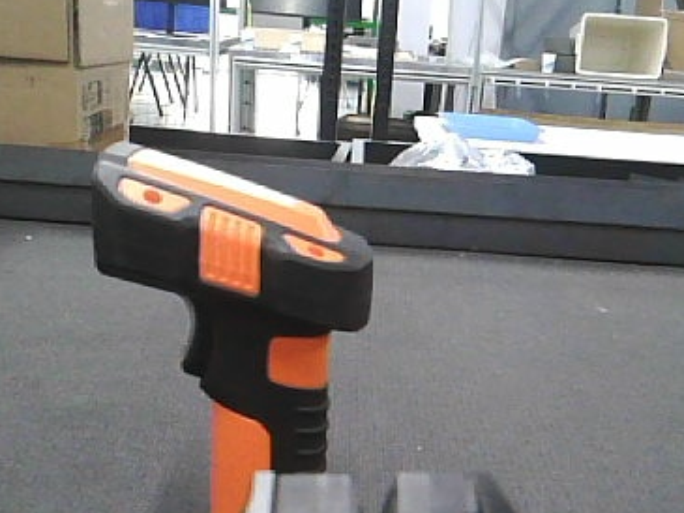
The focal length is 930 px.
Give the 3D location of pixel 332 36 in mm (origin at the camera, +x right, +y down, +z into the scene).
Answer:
(-18, -473, 2016)

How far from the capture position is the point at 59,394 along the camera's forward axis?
0.570 m

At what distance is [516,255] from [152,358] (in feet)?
1.494

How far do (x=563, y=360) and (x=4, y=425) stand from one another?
38.4 centimetres

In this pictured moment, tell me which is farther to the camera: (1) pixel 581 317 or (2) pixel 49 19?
(2) pixel 49 19

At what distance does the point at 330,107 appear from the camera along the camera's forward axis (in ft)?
6.704

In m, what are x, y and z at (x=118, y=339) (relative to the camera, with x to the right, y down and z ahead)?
(-0.159, 0.060, 0.665)

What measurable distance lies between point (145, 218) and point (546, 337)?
47.8 cm

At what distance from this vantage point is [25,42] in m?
0.967

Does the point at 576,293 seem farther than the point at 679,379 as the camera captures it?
Yes

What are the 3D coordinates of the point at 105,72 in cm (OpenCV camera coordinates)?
(-27.6, -21.6, 110.9)

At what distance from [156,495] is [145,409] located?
0.341 feet

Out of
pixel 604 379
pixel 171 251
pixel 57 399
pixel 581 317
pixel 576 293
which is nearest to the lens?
pixel 171 251

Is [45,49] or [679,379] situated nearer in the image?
[679,379]

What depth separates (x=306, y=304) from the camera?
31.4 cm

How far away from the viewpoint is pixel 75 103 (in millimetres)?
991

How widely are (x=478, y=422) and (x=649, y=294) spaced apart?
1.172 feet

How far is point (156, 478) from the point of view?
47.5 centimetres

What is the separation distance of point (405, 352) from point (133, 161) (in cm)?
38.0

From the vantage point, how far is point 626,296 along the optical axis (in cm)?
84.2

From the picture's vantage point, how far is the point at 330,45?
6.648ft

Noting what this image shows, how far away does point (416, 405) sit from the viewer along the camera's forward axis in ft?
1.907

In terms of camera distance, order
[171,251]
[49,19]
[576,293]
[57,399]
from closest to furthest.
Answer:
[171,251], [57,399], [576,293], [49,19]
